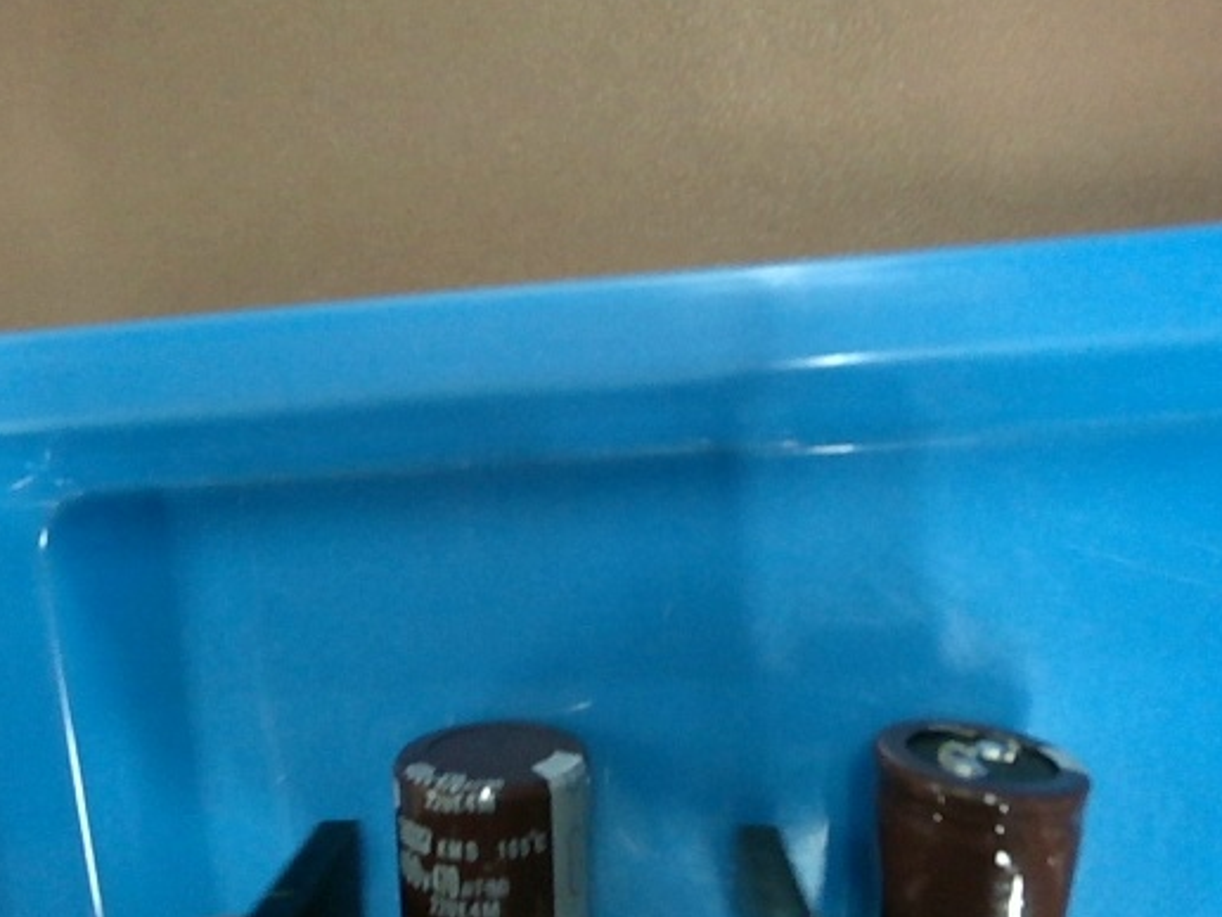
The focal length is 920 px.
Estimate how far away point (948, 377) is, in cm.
12.1
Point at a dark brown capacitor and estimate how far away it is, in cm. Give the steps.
Pixel: (983, 802)
Edges: (882, 852), (1076, 846)
Size in the image = sqrt((1076 - 882)^2 + (852 - 846)^2) = 194 px
Physical size ≈ 2.7 cm
Distance from the camera = focal length * physical size / size in the image = 920 * 2.7 / 194 = 12.8 cm
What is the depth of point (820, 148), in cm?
14.0
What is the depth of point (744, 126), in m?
0.14
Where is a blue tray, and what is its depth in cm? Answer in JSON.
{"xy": [721, 522], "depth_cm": 14.7}
